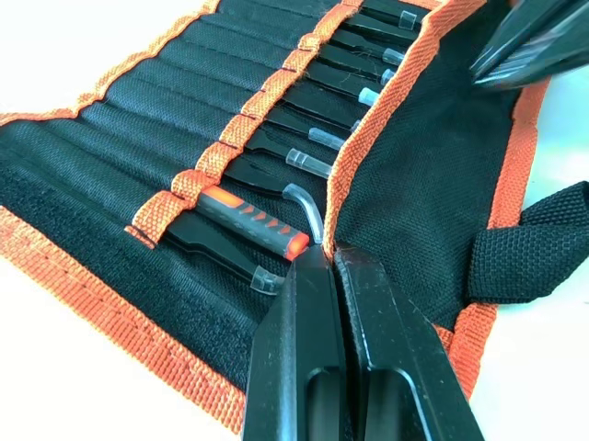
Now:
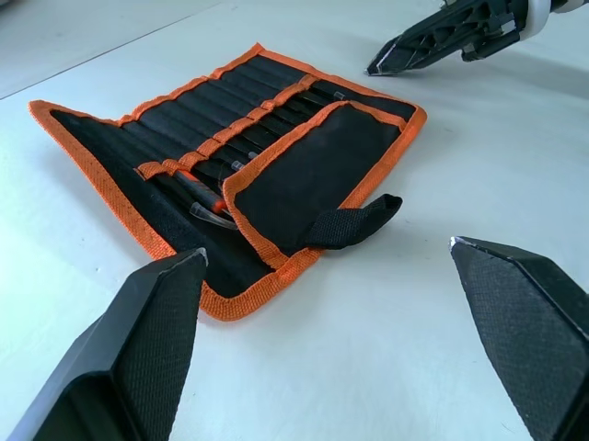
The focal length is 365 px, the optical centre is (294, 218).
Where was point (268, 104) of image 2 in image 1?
[309, 41]
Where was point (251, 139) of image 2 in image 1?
[303, 105]
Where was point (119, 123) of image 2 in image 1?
[73, 111]
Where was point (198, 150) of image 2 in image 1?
[222, 138]
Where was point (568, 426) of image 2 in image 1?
on the gripper
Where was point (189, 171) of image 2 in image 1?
[219, 185]
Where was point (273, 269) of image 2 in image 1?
hidden
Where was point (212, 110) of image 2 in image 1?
[222, 65]
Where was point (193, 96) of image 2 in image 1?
[184, 45]
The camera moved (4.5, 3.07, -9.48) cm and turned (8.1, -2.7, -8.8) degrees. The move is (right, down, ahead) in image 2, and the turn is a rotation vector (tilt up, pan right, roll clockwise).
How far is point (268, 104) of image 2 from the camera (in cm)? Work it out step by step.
Same point in image 1: (309, 41)
Lens distortion: small
With the camera's turn undone = (309, 41) rotated by (-8.1, 2.7, 8.8) degrees = (347, 106)
Shift in x = 347 - 268 = 79 px
Pixels from centre = 347 - 294 = 53 px
Depth = (focal length * move right - pixels from centre * move ahead) / shift = (365 * 4.5 - 53 * (-9.48)) / 79 = (1642.5 - (-502.44)) / 79 = 2144.94 / 79 = 27.2 cm
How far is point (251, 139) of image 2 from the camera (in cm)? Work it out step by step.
Same point in image 1: (303, 105)
Lens distortion: small
With the camera's turn undone = (303, 105) rotated by (-8.1, 2.7, 8.8) degrees = (332, 163)
Shift in x = 332 - 251 = 81 px
Pixels from centre = 332 - 294 = 38 px
Depth = (focal length * move right - pixels from centre * move ahead) / shift = (365 * 4.5 - 38 * (-9.48)) / 81 = (1642.5 - (-360.24)) / 81 = 2002.74 / 81 = 24.7 cm
